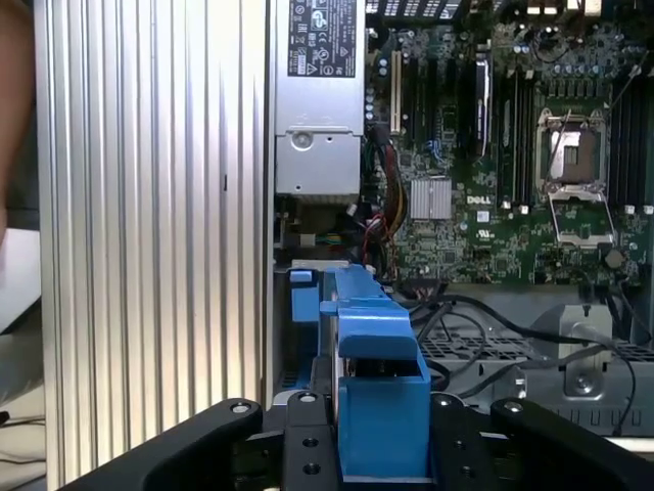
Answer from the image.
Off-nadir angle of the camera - 1°
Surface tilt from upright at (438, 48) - 88°
